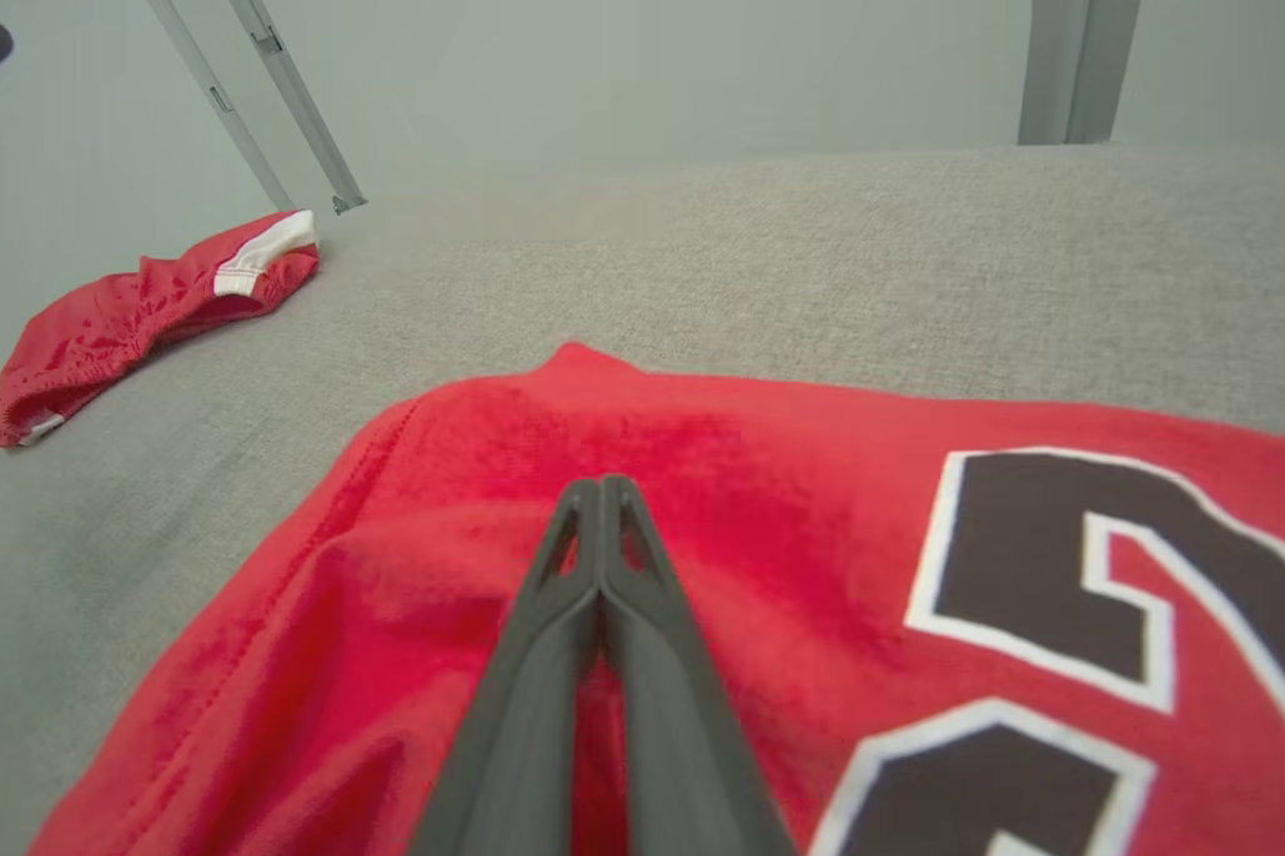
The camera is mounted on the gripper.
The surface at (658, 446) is 3.6 centimeters above the table.
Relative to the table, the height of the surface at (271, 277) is 1.6 centimeters.
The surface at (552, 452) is 3.4 centimeters above the table.
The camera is 12.3 centimeters above the table.
